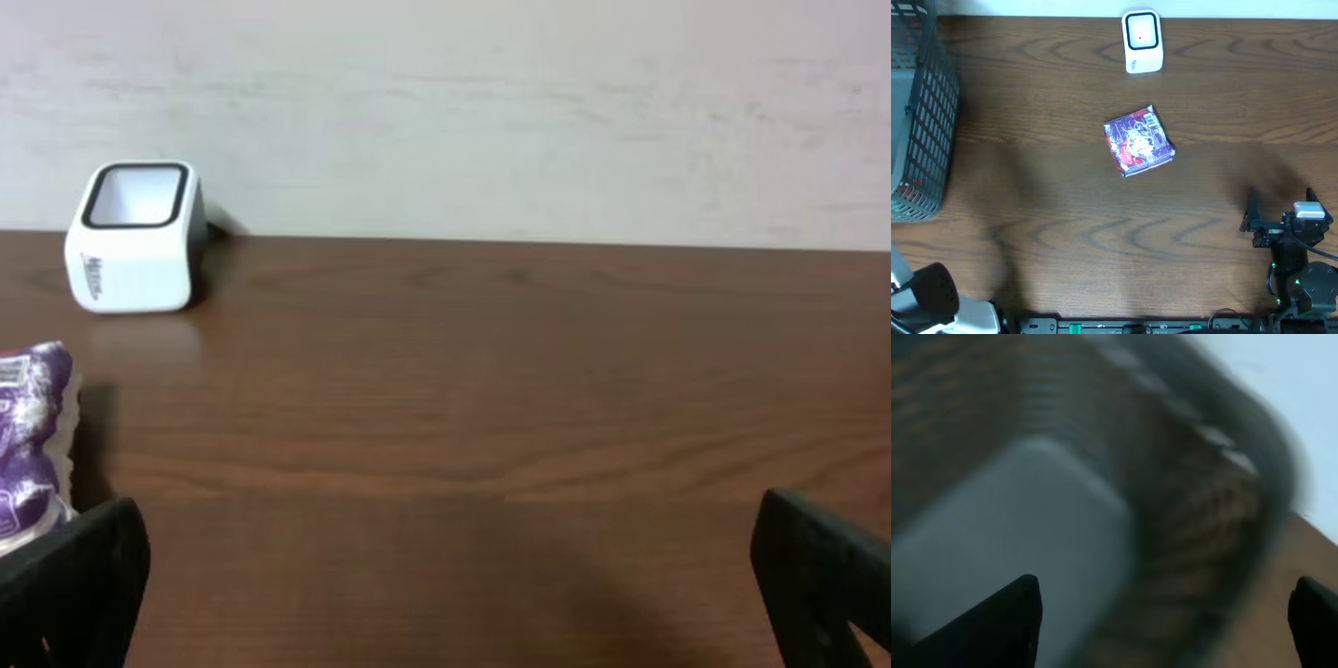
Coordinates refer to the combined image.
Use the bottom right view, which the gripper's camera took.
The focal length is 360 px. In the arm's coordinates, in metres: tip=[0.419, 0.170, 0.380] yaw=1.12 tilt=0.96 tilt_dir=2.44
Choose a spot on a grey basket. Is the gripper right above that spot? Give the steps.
Grey basket: at (1172, 434)
Where the gripper would land: (1053, 632)
Error right in the picture ≈ 0.073 m
Error up in the picture ≈ 0.168 m
Picture right, in the arm's axes = (cos(yaw), sin(yaw)) = (cos(1.12), sin(1.12)) = (0.436, 0.900)
Picture up, in the arm's axes = (-sin(yaw), cos(yaw)) = (-0.900, 0.436)
Move = error right × picture right + error up × picture up = 0.073 × (0.436, 0.900) + 0.168 × (-0.900, 0.436) = (-0.119, 0.139) m
New position = tip + move = (0.419, 0.170) + (-0.119, 0.139) = (0.300, 0.309) m
Length of the move = √((-0.119)² + 0.139²) = 0.183 m
Lined up (within 0.02 m)? 0.183 ≥ 0.02, so no
